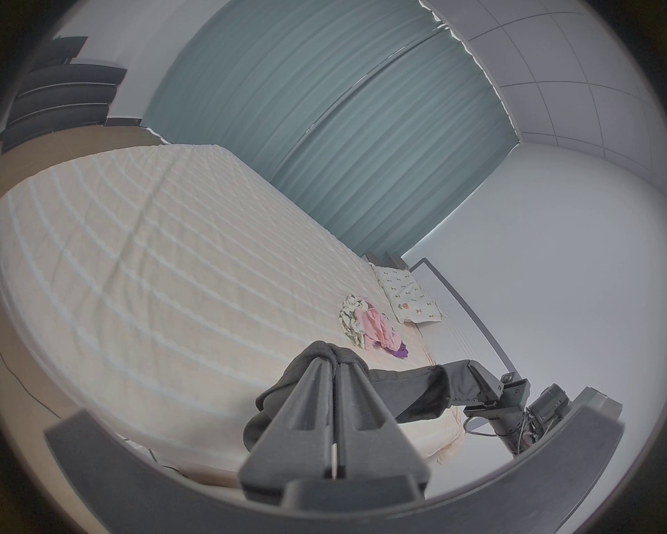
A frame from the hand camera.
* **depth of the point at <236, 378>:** 28.0 centimetres
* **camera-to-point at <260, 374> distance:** 32.3 centimetres
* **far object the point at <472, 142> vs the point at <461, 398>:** the point at <472, 142>
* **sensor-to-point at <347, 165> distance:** 153.1 centimetres
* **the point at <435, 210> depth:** 181.6 centimetres
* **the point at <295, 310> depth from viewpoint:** 54.4 centimetres
